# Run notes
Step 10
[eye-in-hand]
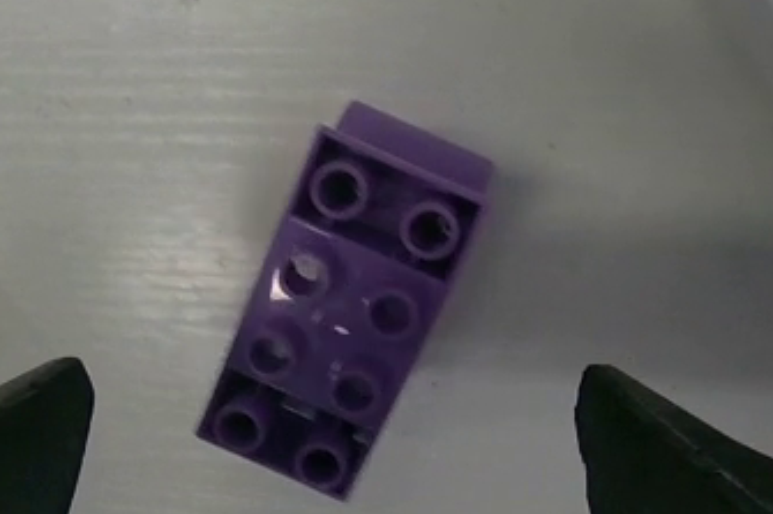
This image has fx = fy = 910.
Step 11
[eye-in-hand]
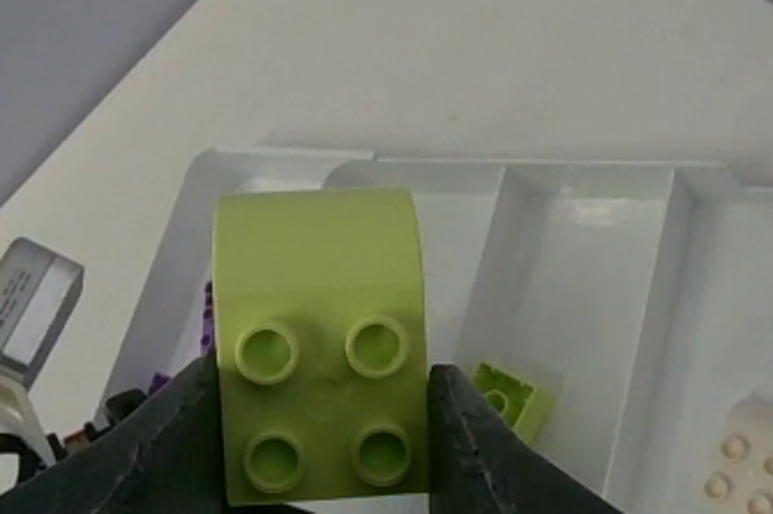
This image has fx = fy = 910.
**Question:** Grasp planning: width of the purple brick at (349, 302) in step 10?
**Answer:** The purple brick at (349, 302) in step 10: about 3.1 centimetres.

